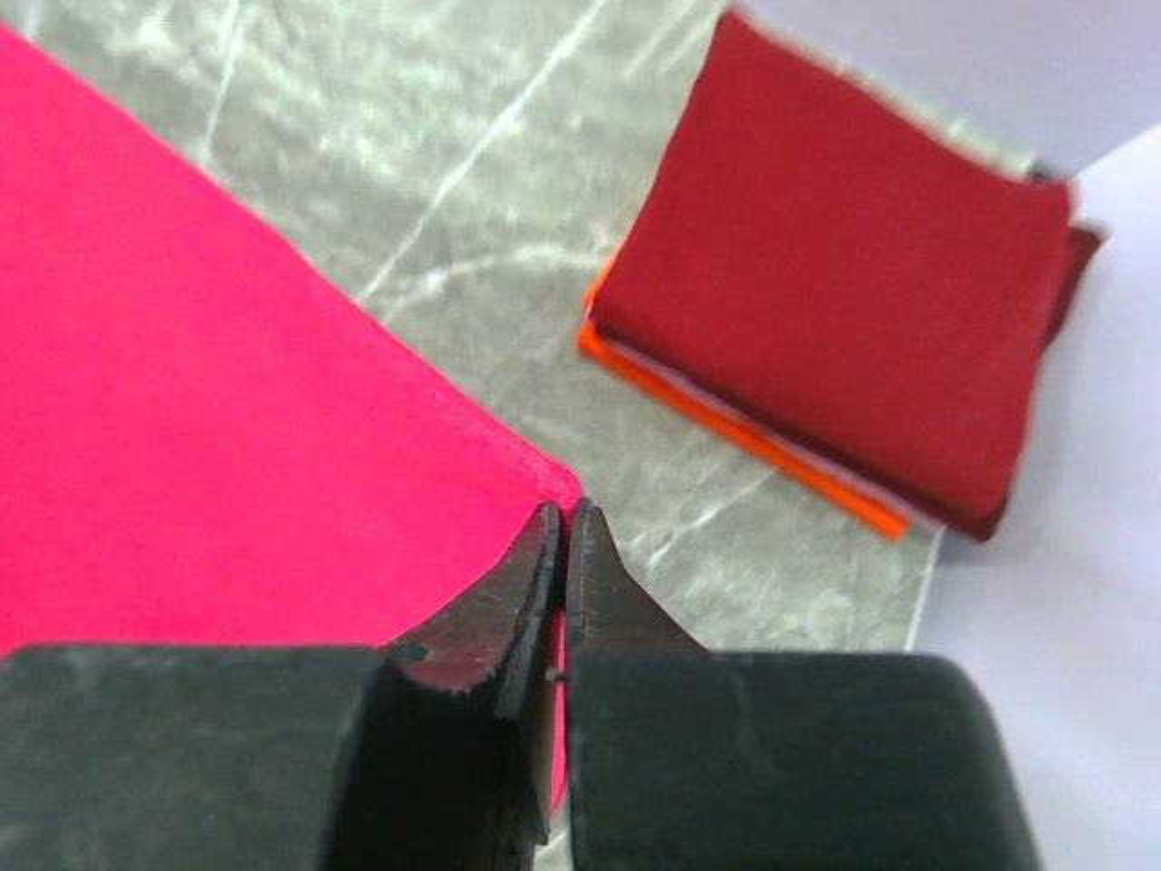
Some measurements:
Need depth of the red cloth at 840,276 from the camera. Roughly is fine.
38 centimeters
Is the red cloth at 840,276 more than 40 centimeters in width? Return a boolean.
false
